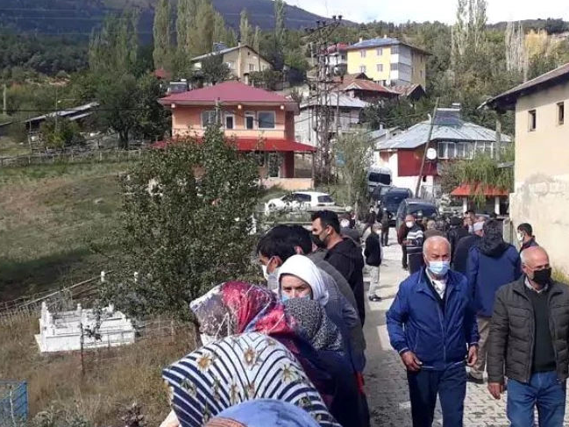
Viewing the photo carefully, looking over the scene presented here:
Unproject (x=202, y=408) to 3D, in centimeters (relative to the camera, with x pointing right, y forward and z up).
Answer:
(-23, 212, -55)

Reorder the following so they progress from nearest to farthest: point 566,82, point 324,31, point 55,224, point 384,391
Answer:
point 384,391, point 566,82, point 55,224, point 324,31

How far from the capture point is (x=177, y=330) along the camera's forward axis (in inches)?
577

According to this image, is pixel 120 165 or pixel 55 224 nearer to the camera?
pixel 55 224

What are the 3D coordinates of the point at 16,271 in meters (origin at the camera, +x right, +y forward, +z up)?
(-10.72, 30.82, -2.33)

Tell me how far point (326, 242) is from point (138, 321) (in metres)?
6.80

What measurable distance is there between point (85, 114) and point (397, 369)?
59584 millimetres

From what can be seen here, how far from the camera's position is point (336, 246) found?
650 centimetres

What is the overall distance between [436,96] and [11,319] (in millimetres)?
56313

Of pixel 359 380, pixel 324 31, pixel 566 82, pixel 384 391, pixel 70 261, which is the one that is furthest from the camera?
pixel 324 31

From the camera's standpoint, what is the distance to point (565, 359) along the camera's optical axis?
501 cm

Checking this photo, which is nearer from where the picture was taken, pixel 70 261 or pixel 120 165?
pixel 70 261

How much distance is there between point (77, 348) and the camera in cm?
1766

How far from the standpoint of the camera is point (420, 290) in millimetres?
5153

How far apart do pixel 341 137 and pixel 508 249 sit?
3274 centimetres

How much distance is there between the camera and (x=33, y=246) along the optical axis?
3391 cm

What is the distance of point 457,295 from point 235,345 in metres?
3.22

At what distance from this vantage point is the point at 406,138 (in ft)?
163

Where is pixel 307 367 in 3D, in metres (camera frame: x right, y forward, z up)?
(0.09, 2.86, -0.60)

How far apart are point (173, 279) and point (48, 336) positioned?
363 inches

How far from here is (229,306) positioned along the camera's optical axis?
306 centimetres

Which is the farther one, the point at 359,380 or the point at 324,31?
the point at 324,31

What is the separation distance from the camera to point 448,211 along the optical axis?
36050 millimetres
